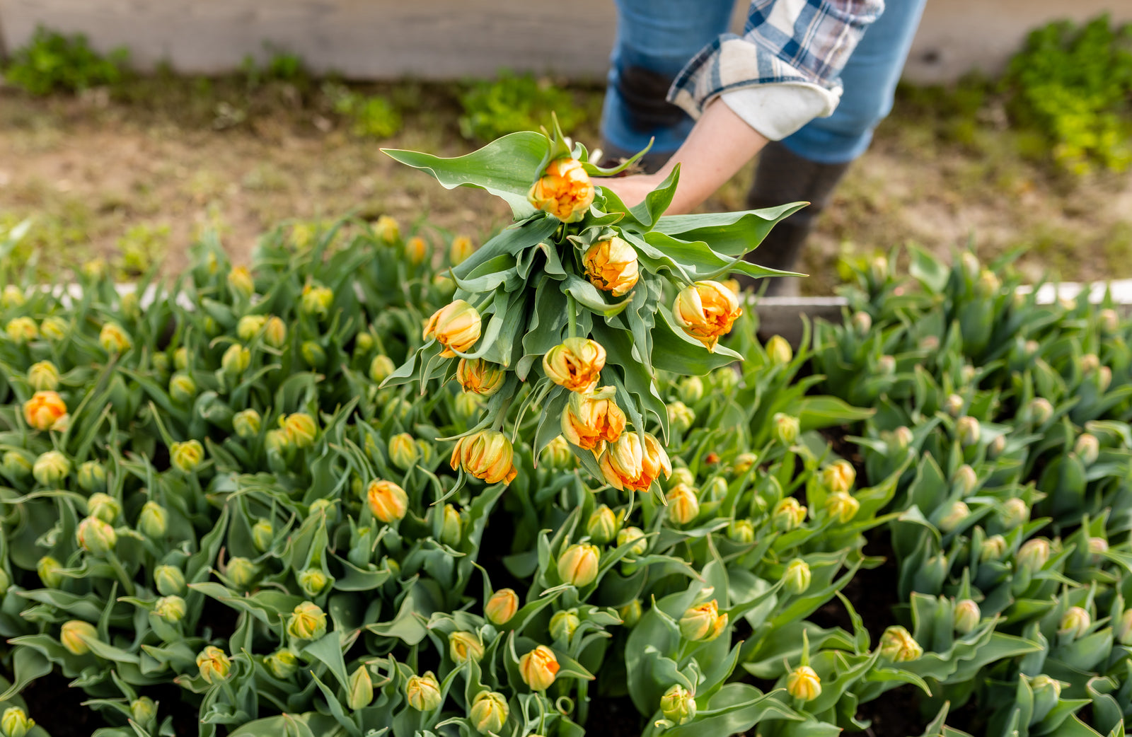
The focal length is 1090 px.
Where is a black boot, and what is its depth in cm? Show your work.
Position in the image: (798, 225)
Opposite edges: (771, 296), (799, 156)
Apparent size = √((799 − 771)² + (296 − 156)²) = 143 px
Real size ≈ 23.4 cm
Distance from the camera = focal length × real size / apparent size = 1090 × 23.4 / 143 = 178.4 cm
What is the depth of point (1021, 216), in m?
2.53
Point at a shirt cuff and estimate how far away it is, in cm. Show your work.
Position in the image: (781, 107)
Opposite edges: (728, 107), (837, 103)
Apparent size = √((837 − 728)² + (107 − 103)²) = 109 px
Real size ≈ 11.9 cm
Distance from the camera = focal length × real size / apparent size = 1090 × 11.9 / 109 = 119.0 cm
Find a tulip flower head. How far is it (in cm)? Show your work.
Position in the image: (634, 462)
Opposite edges: (598, 465), (668, 460)
Apparent size = √((668 − 598)² + (465 − 460)²) = 70 px
Real size ≈ 5.9 cm
Distance from the camera = focal length × real size / apparent size = 1090 × 5.9 / 70 = 91.9 cm
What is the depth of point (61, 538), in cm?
118.8
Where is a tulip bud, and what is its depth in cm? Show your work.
Position in the image: (707, 311)
Opposite edges: (673, 307), (741, 314)
Apparent size = √((741 − 673)² + (314 − 307)²) = 68 px
Real size ≈ 5.7 cm
Distance from the camera = focal length × real size / apparent size = 1090 × 5.7 / 68 = 91.4 cm
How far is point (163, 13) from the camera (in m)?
2.55
